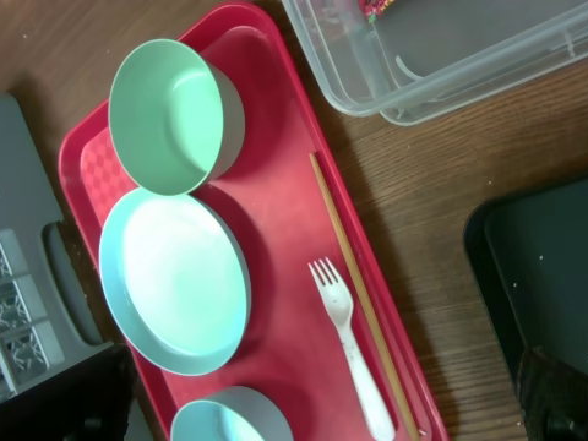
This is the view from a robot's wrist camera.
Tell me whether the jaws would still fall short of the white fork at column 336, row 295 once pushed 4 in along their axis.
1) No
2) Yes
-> 2
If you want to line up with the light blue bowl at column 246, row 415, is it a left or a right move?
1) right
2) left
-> 2
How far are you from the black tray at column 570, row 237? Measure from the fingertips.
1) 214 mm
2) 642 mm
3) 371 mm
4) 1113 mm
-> 1
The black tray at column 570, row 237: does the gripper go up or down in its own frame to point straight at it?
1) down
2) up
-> 1
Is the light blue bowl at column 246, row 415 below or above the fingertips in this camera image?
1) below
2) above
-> 1
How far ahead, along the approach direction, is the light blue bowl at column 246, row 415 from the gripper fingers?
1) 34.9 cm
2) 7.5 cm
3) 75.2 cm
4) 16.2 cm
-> 4
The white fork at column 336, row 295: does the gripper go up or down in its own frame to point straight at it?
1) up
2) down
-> 2
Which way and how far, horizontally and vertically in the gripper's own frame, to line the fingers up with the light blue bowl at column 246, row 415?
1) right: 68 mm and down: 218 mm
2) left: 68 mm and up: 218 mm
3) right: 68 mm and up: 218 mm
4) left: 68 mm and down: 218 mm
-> 4
